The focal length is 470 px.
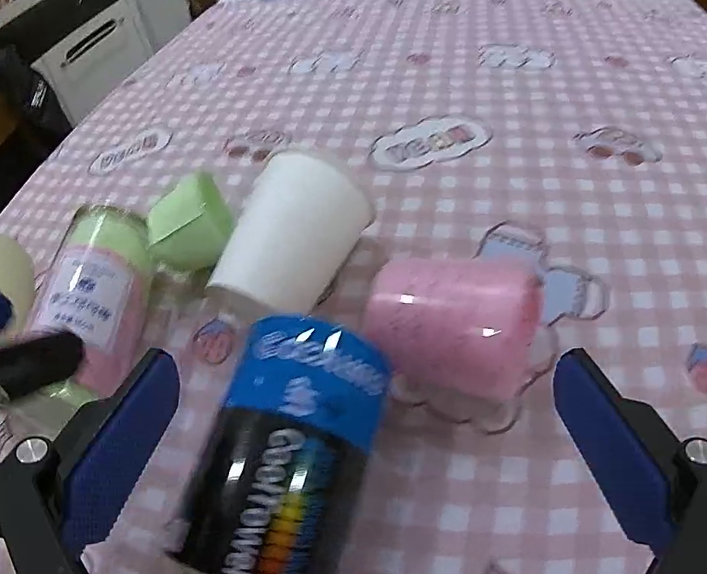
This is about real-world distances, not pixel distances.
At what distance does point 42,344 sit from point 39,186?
411 mm

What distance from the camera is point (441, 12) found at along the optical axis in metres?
0.52

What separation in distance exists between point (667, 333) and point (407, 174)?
20.6 centimetres

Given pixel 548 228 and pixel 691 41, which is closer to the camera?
pixel 548 228

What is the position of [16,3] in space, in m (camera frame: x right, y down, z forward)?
(-0.932, -0.720, 0.851)

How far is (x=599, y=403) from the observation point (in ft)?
0.30

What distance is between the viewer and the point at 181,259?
278 millimetres

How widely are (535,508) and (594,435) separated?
0.11 metres

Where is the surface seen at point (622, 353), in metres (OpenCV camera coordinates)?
(0.137, 0.038, 0.213)

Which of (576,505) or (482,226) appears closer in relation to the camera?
(576,505)

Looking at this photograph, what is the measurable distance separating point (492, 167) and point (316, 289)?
0.16 metres

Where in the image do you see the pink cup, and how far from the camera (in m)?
(453, 326), 0.184 m

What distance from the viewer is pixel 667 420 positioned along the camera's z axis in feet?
0.61

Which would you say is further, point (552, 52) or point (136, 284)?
point (552, 52)

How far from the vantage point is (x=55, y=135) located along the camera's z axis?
92.5cm

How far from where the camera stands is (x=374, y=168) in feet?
1.11

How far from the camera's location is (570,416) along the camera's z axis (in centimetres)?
10.5

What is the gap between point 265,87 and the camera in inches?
17.96
